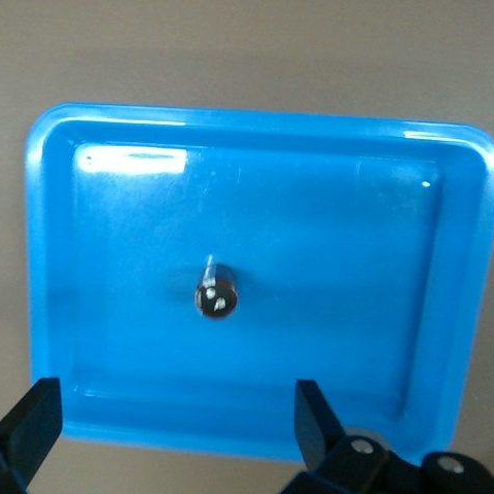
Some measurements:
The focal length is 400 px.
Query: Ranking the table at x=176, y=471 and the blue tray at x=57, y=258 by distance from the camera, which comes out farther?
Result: The table.
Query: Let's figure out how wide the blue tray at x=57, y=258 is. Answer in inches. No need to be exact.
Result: Approx. 13 in.
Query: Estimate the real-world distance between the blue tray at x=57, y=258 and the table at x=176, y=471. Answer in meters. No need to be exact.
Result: Approx. 0.22 m.
